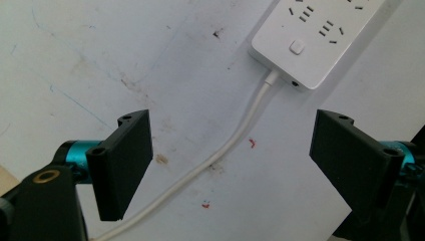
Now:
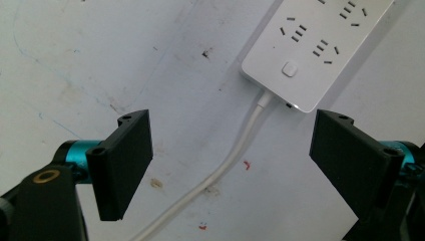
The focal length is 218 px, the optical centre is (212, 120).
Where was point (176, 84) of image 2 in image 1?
[187, 62]
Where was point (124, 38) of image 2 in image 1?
[139, 16]
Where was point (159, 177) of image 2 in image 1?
[165, 153]
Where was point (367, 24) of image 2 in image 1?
[369, 8]
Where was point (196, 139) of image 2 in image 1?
[204, 115]
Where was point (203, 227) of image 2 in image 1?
[206, 205]
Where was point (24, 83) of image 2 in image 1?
[38, 56]
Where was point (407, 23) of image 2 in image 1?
[406, 12]
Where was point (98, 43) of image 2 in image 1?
[114, 20]
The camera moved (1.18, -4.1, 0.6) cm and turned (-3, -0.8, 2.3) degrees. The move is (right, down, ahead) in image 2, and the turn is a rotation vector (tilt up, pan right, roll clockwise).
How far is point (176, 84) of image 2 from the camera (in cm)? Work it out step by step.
In image 1: (187, 62)
Lens distortion: small
Corrected for the turn = (187, 62) rotated by (3, 0.8, -2.3) degrees = (187, 51)
Parallax in y = 51 - 84 = -33 px
Pixels from centre = 51 - 120 = -69 px
Depth = (focal length * move down - pixels from centre * move ahead) / parallax = (218 * (-4.1) - (-69) * 0.6) / (-33) = (-893.8 - (-41.4)) / (-33) = -852.4 / (-33) = 25.8 cm
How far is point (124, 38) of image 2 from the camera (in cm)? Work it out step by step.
In image 1: (139, 16)
Lens distortion: small
Corrected for the turn = (139, 16) rotated by (3, 0.8, -2.3) degrees = (136, 5)
Parallax in y = 5 - 38 = -33 px
Pixels from centre = 5 - 120 = -115 px
Depth = (focal length * move down - pixels from centre * move ahead) / parallax = (218 * (-4.1) - (-115) * 0.6) / (-33) = (-893.8 - (-69)) / (-33) = -824.8 / (-33) = 25.0 cm
